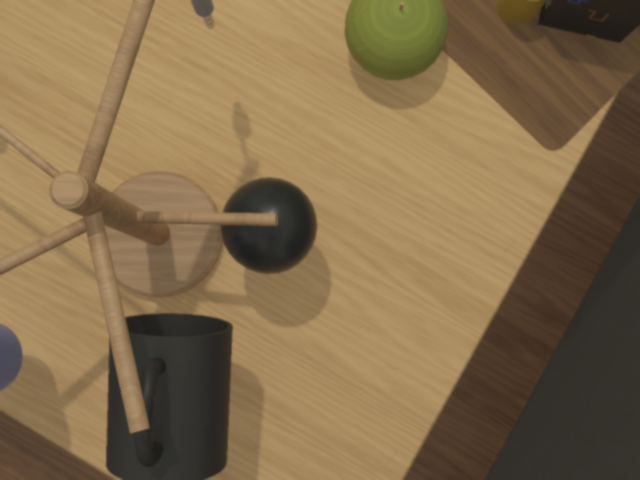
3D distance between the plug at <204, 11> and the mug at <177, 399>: 24.4 centimetres
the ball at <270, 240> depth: 49.3 centimetres
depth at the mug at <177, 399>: 45.0 centimetres
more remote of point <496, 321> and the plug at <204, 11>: Point <496, 321>
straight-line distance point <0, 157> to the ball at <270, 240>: 26.8 centimetres
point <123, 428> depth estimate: 45.7 centimetres
